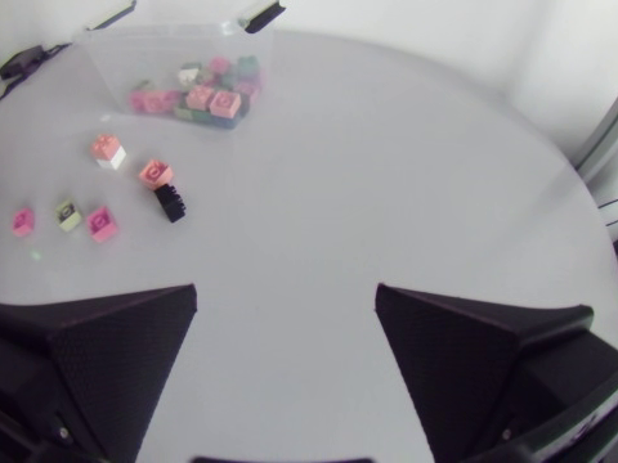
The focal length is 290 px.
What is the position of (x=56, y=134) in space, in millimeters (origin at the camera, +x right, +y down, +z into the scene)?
(-475, -179, 376)

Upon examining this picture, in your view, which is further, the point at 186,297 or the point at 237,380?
the point at 237,380

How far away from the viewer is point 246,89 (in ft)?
1.18

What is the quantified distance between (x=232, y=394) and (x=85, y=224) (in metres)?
0.28

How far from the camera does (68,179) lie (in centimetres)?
33.0

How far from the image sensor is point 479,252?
1.066 feet

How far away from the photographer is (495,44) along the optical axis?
1.574ft

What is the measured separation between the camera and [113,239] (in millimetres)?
294

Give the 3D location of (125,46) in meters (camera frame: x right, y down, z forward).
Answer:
(-0.227, -0.231, 0.259)

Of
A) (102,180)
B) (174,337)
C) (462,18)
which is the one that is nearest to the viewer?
(174,337)

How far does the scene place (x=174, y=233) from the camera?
1.003ft

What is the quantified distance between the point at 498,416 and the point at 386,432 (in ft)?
0.80

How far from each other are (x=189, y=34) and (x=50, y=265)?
32.8 cm

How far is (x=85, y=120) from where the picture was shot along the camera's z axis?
15.51 inches

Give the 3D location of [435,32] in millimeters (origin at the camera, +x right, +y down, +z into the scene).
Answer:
(300, -446, 510)

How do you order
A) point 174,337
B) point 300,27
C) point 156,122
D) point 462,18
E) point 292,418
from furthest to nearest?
point 300,27 > point 462,18 > point 156,122 > point 292,418 > point 174,337

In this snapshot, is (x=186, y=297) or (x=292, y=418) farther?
(x=292, y=418)

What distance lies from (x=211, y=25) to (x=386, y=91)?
0.34 meters

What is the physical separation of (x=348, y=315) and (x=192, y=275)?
16.3 cm

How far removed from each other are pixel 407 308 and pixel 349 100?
0.43 m

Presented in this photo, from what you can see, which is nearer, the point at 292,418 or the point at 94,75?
the point at 292,418

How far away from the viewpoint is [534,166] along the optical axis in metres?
0.42

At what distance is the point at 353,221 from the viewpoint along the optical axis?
331 mm
